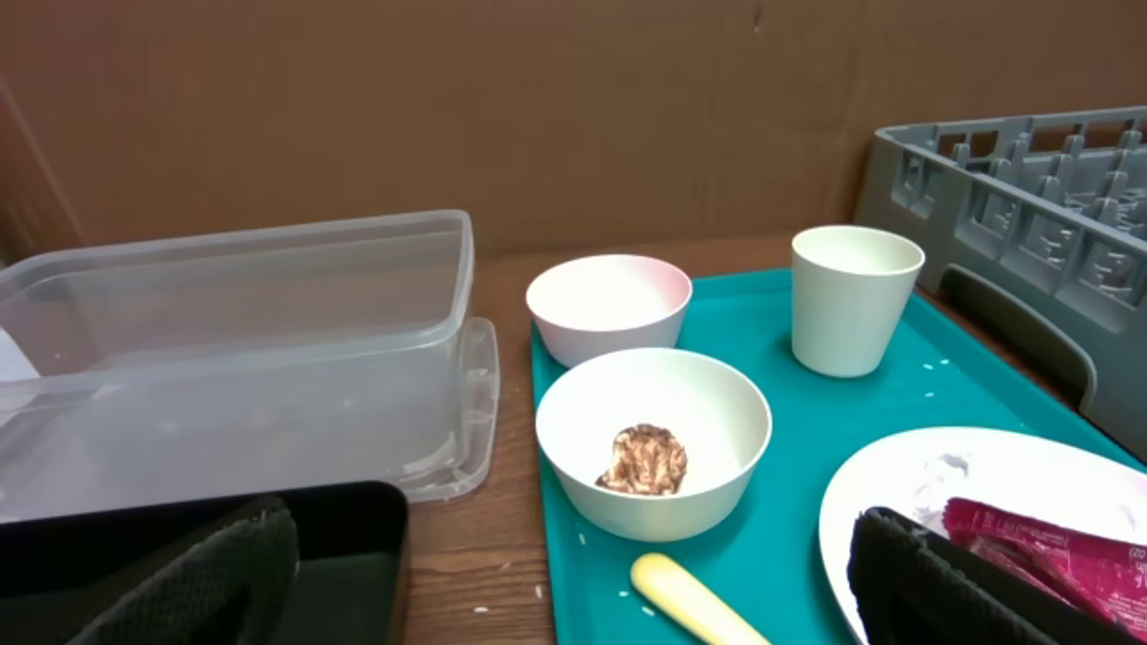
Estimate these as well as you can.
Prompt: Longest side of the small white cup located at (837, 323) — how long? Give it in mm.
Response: 101 millimetres.

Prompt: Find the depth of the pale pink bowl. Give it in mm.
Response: 470 millimetres.

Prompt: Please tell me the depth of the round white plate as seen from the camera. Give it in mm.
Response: 289 millimetres.

